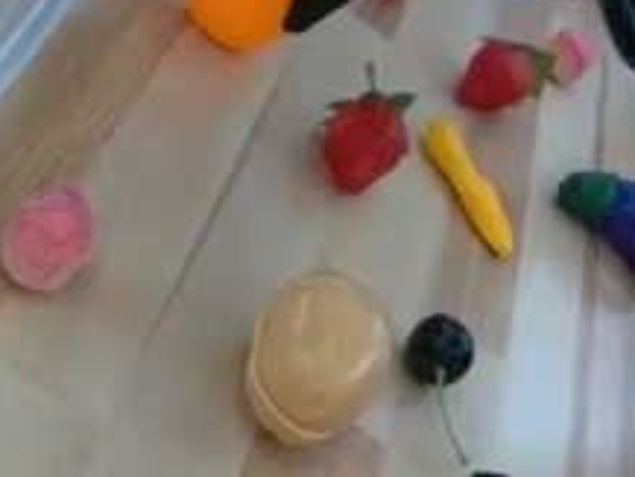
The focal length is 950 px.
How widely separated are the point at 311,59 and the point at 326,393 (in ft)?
0.651

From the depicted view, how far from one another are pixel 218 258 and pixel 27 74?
0.093 meters

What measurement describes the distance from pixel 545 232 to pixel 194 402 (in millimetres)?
235

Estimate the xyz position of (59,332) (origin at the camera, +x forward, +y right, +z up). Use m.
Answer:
(0.273, -0.076, -0.027)

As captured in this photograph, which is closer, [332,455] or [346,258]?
[332,455]

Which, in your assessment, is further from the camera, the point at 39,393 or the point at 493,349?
the point at 493,349

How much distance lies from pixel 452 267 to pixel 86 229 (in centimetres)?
18.2

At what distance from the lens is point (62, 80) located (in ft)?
1.106

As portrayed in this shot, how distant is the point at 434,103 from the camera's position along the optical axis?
480 mm

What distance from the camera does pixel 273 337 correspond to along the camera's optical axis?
0.288 meters

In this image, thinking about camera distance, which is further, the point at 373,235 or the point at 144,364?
the point at 373,235

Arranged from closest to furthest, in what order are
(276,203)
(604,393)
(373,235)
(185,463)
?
(185,463) → (276,203) → (373,235) → (604,393)

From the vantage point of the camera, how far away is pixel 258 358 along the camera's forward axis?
28.9 centimetres

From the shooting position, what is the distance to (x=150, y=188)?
332 mm

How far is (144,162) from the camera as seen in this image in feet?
1.108

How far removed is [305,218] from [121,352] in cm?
11.3

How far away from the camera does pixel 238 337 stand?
315mm

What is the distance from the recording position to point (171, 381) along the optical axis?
0.943 feet

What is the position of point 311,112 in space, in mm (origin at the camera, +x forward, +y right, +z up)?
(416, -4, 52)

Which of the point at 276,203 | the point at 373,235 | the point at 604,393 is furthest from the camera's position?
the point at 604,393

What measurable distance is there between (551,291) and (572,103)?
0.159 metres

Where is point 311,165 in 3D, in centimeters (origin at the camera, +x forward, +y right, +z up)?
(39.4, -0.4, 2.9)

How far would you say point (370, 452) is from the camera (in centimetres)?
32.1
